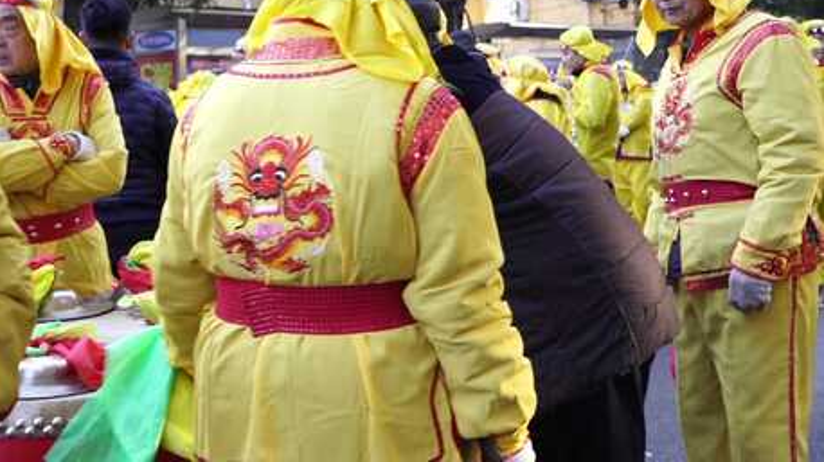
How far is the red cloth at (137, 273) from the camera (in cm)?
380.3
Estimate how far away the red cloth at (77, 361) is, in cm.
297.1
